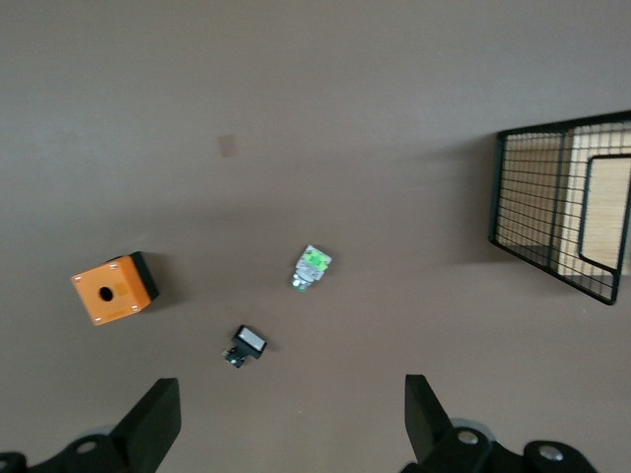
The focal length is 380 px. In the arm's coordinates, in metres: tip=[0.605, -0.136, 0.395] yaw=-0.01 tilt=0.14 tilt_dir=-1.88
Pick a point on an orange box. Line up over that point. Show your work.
Orange box: pixel (119, 288)
Spot straight below the gripper: (323, 222)
Gap right in the picture ≈ -0.277 m
Gap up in the picture ≈ -0.077 m
Picture right, in the arm's axes = (cos(yaw), sin(yaw)) = (cos(-0.01), sin(-0.01)) = (1.000, -0.010)
Picture up, in the arm's axes = (-sin(yaw), cos(yaw)) = (0.010, 1.000)
Move = gap right · picture right + gap up · picture up = -0.277 · (1.000, -0.010) + (-0.077) · (0.010, 1.000) = (-0.278, -0.074) m
Target = tip + move = (0.605, -0.136) + (-0.278, -0.074) = (0.327, -0.210) m
Length of the move = √((-0.278)² + (-0.074)²) = 0.288 m
Lined up before the move (within 0.02 m)? 0.288 ≥ 0.02, so no
